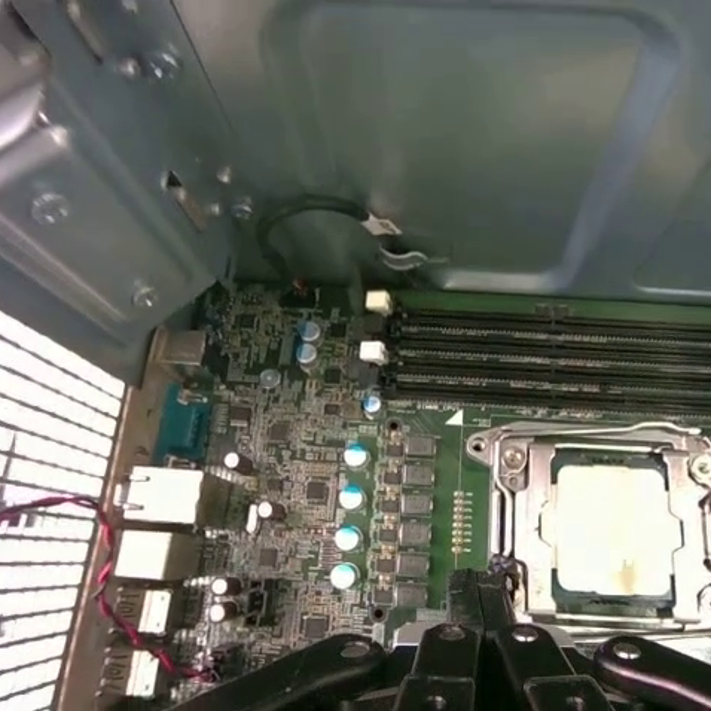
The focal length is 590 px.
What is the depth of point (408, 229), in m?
0.208
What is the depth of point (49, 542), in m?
0.156
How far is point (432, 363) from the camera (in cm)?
22.9
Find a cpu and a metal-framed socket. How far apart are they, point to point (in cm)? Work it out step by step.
Cpu: at (610, 533), depth ≈ 20.5 cm
Metal-framed socket: at (521, 506), depth ≈ 21.0 cm
Difference in the image plane ≈ 3.2 cm
Depth difference = 21.0 - 20.5 = 0.5 cm
Distance = √(difference in the image plane² + depth difference²) = √(3.2² + 0.5²) = 3.2 cm
